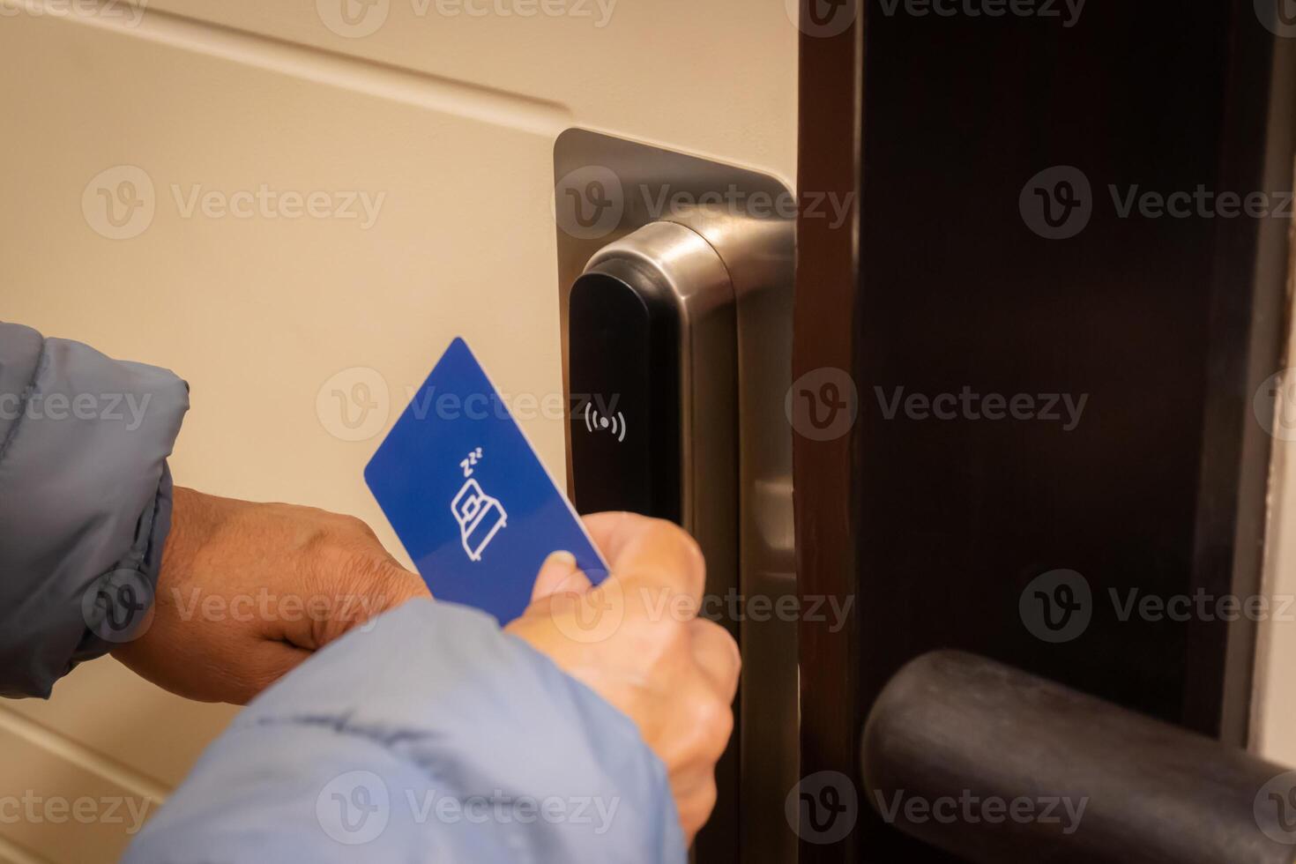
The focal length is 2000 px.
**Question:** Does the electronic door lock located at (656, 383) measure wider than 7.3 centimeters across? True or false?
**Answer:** false

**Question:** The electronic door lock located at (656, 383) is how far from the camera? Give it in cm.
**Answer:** around 68.1 centimeters

